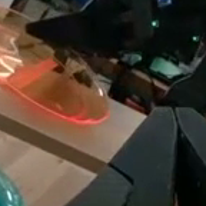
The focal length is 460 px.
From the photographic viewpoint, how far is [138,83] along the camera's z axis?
1769mm

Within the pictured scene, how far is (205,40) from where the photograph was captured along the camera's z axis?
584mm

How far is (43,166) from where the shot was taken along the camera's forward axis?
0.703 meters

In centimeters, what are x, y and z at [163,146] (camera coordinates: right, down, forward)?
(1.1, 0.7, 8.2)

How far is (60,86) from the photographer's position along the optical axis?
18.44 inches

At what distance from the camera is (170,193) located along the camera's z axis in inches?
2.60

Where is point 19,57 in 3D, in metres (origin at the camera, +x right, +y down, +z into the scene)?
(-0.083, -0.046, 0.471)

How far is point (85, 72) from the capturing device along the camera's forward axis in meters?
0.522

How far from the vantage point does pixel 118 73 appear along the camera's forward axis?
70.38 inches

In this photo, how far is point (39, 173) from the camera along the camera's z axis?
676mm

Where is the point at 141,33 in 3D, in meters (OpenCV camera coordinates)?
(0.041, -0.074, 0.485)

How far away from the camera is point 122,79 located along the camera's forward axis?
1784 mm
